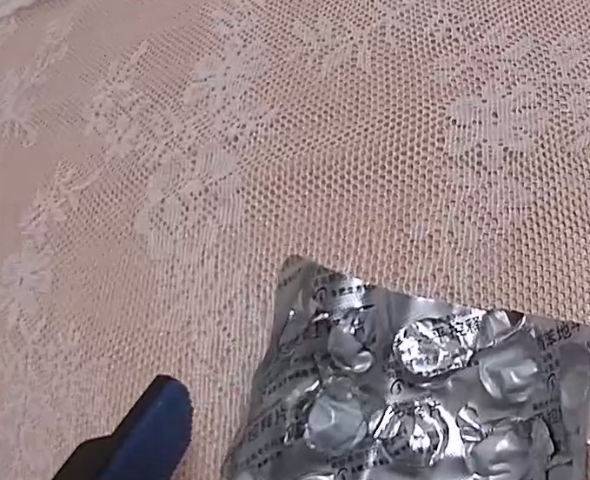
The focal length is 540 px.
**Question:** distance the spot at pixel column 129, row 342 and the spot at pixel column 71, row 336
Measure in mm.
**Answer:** A string stretched from the spot at pixel column 129, row 342 to the spot at pixel column 71, row 336 would measure 25 millimeters.

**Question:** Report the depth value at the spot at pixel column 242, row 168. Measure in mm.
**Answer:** From the viewpoint of this photo, the spot at pixel column 242, row 168 is 171 millimeters away.

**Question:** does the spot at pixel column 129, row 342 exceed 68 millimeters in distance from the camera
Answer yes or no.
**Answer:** Yes

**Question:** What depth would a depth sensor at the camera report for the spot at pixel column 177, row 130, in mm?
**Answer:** From the lens, the spot at pixel column 177, row 130 is about 186 millimeters away.

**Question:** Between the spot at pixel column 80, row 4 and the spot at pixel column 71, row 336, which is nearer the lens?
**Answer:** Of the two, the spot at pixel column 71, row 336 and the spot at pixel column 80, row 4, the one nearest the camera is the spot at pixel column 71, row 336.

